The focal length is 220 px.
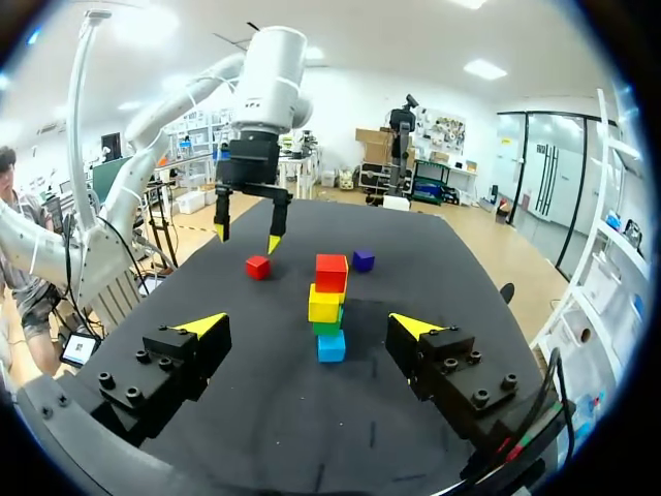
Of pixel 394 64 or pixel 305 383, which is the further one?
pixel 394 64

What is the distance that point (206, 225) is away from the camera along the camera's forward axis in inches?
96.95

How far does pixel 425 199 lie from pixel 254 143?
4132mm

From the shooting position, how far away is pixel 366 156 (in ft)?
12.094

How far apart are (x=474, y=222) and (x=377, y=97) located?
121.59 inches

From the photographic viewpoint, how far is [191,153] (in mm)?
3108

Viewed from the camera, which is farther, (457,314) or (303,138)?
(303,138)

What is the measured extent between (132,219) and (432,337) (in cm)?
78.8

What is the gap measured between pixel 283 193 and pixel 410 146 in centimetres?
400.9

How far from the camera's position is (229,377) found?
0.202m

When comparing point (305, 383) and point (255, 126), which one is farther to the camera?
point (255, 126)

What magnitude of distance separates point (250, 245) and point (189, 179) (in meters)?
4.005

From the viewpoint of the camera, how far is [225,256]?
43.3 centimetres

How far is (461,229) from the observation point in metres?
2.686

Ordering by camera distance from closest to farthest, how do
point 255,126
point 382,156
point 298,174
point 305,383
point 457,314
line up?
point 305,383 → point 255,126 → point 457,314 → point 298,174 → point 382,156

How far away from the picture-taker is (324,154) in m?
4.333

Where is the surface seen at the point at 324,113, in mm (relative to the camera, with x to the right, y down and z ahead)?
(177, -2628, 3963)

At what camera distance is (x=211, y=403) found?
16.7cm

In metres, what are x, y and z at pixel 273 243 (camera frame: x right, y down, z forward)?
(-0.070, 0.005, 0.351)

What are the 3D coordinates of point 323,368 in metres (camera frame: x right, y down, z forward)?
(0.009, 0.151, 0.227)

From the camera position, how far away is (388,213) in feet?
2.332

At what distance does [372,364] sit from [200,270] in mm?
345

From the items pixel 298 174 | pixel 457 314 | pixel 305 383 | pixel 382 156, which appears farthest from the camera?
pixel 382 156
